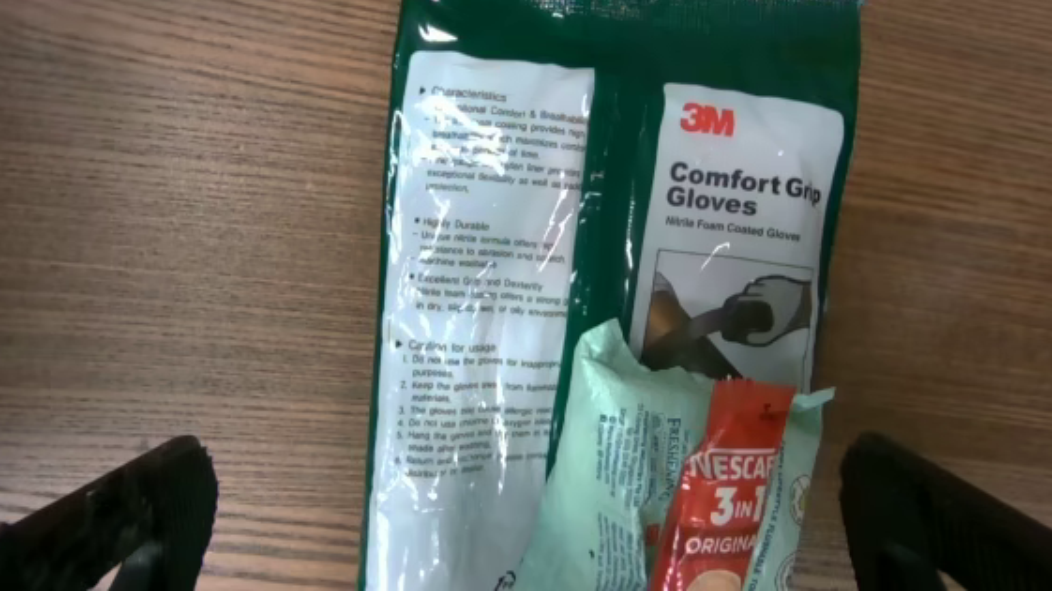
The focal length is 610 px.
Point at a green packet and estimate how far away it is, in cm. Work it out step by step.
Position in the image: (629, 59)
Edges: (381, 246), (823, 285)
Span in pixels = sqrt((823 - 381)^2 + (285 - 246)^2) = 444 px
Actual span ≈ 13.0 cm
Depth = focal length * actual span / span in pixels = 610 * 13.0 / 444 = 17.9 cm
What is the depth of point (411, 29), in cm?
16.8
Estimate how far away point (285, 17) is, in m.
0.17
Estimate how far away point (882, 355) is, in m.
0.20
